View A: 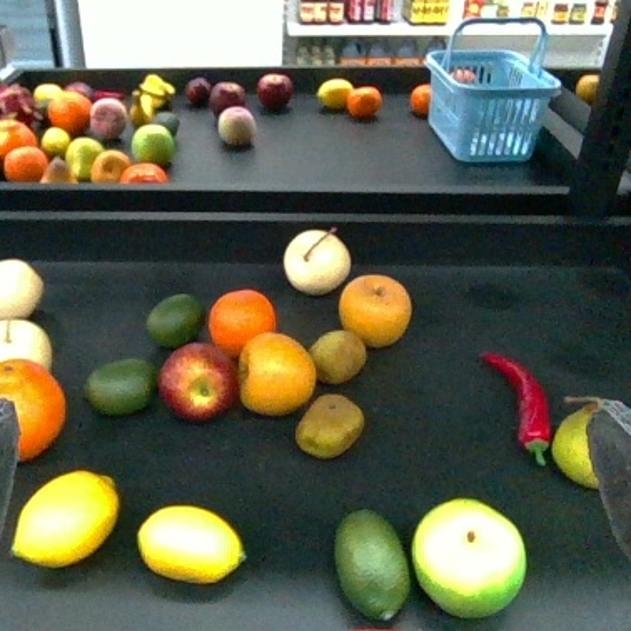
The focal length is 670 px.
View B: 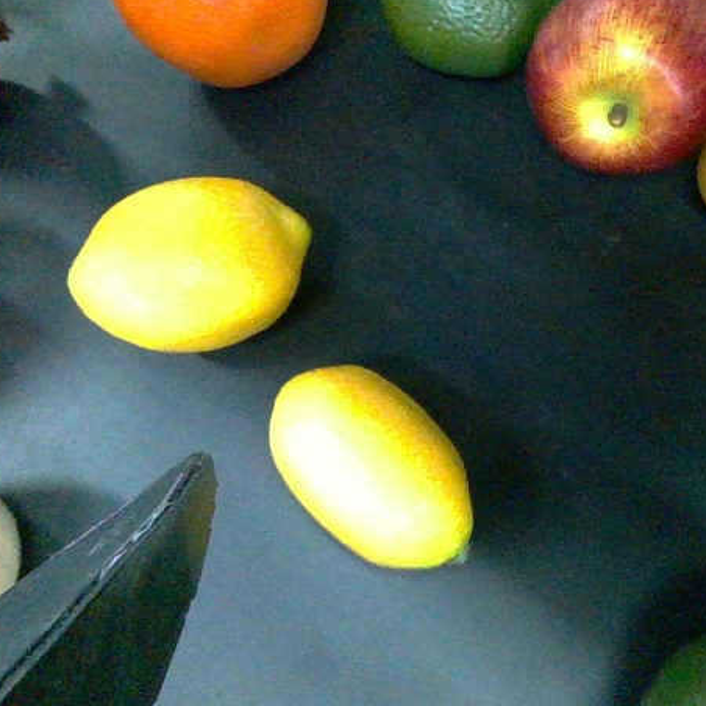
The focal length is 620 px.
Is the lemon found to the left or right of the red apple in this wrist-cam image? left
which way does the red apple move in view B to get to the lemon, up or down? down
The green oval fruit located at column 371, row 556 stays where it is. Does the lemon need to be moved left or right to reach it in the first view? right
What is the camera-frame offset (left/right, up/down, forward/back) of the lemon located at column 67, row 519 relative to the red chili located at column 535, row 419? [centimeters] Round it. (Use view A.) left by 43 cm, then down by 5 cm, then back by 13 cm
